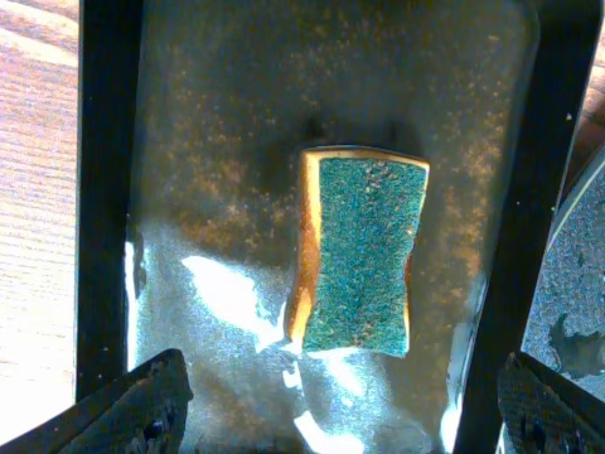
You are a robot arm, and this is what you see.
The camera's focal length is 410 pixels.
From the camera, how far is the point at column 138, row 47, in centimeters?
That's 17.9 cm.

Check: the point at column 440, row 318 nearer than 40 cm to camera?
yes

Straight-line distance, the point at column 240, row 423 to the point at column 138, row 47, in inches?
About 7.3 in, straight-line.

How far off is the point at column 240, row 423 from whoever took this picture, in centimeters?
21.7 cm from the camera.

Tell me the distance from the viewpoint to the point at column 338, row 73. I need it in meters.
Its depth is about 0.183 m.

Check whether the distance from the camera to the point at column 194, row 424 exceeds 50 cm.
no

